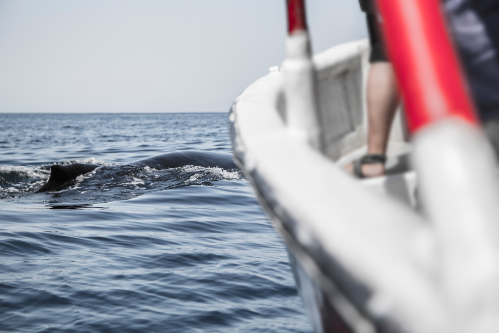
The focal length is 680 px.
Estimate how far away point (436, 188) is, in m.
1.812
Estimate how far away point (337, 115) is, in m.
3.823
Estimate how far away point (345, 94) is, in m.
3.951
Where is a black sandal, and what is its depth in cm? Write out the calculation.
Pixel: (367, 161)
Edges: (353, 170), (384, 155)
Span in the image = √((384 − 353)² + (170 − 155)²) = 34 px
Actual span ≈ 15.4 cm
Distance = focal length × actual span / span in the image = 680 × 15.4 / 34 = 308.0 cm
